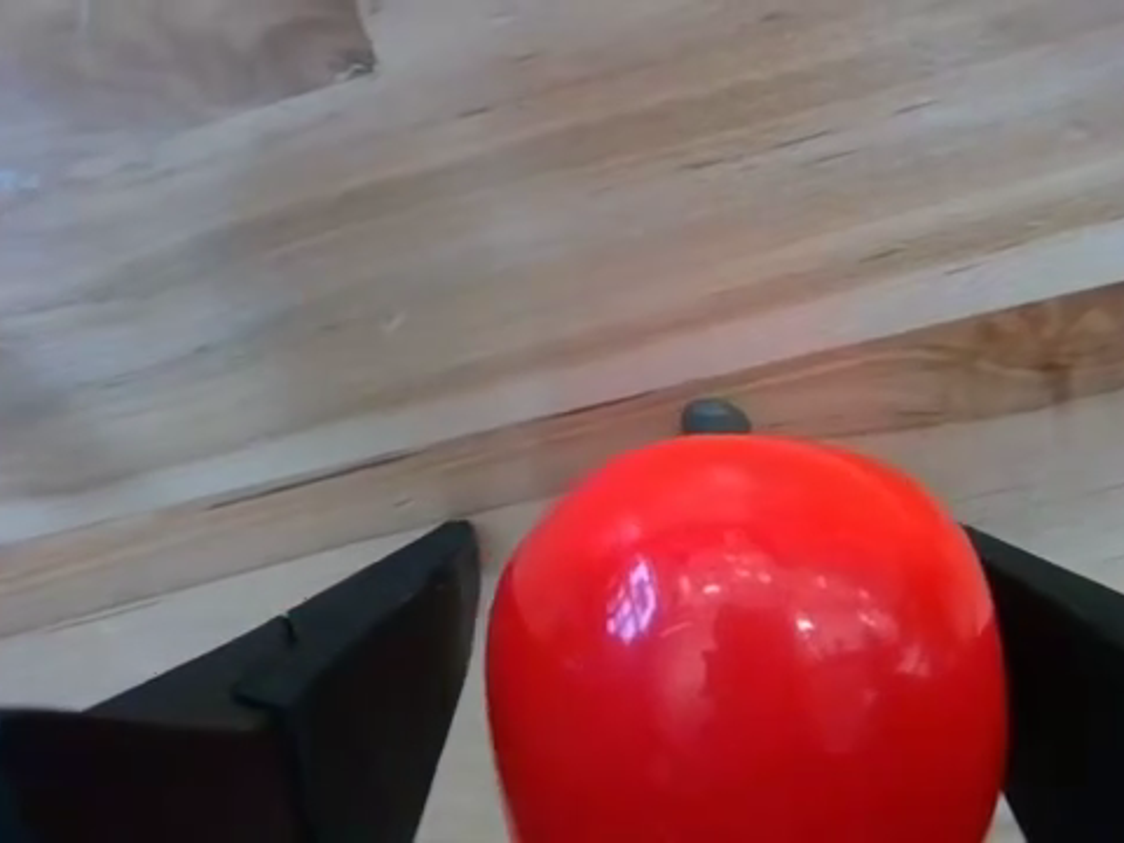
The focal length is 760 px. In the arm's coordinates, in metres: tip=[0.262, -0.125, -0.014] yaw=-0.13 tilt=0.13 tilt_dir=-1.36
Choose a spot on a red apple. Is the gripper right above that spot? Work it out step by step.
Red apple: pixel (743, 638)
Going straight down, the gripper lands at: (720, 560)
Gap right in the image: about -0.002 m
Gap up in the image: about 0.018 m, after correcting for the viewing angle (in raw pixels, the point is below the landing spot)
Image right, in the arm's axes = (cos(yaw), sin(yaw)) = (cos(-0.13), sin(-0.13)) = (0.992, -0.130)
Image up, in the arm's axes = (-sin(yaw), cos(yaw)) = (0.130, 0.992)
Move = gap right * image right + gap up * image up = -0.002 * (0.992, -0.130) + 0.018 * (0.130, 0.992) = (0.000, 0.018) m
Goal = tip + move = (0.262, -0.125) + (0.000, 0.018) = (0.262, -0.107) m
Distance to move = sqrt(0.000^2 + 0.018^2) = 0.018 m
Lined up (within 0.02 m)? 0.018 < 0.02, so yes
